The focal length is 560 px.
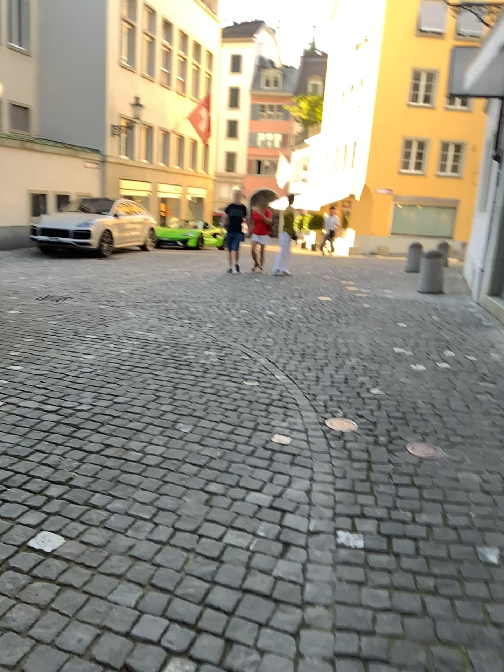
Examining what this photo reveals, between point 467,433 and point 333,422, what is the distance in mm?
756

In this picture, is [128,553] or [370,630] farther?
[128,553]

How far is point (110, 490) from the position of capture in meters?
2.39

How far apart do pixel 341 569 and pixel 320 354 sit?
292cm

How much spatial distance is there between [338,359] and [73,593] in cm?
325

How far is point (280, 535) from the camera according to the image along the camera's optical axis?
2.20 m

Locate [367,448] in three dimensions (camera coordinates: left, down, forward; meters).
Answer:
(-0.63, 0.65, 3.00)

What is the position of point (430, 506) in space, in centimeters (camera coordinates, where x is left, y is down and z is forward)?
(-78, 77, 243)

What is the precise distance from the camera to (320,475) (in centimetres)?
270

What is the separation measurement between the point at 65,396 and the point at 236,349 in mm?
1803

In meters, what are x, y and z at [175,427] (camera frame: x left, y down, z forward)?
(0.42, 0.55, 3.11)

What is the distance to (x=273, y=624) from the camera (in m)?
1.74

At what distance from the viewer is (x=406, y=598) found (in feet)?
6.14

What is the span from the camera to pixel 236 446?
295 centimetres

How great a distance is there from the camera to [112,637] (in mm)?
1619

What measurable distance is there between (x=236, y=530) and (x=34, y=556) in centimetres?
74

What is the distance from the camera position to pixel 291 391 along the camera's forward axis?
390 cm

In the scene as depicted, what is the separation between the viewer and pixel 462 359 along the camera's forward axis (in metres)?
4.73

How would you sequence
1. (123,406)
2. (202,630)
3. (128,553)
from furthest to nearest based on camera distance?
(123,406) → (128,553) → (202,630)

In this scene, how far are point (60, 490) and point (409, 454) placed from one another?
1733 millimetres

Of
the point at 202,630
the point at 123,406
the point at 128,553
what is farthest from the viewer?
the point at 123,406
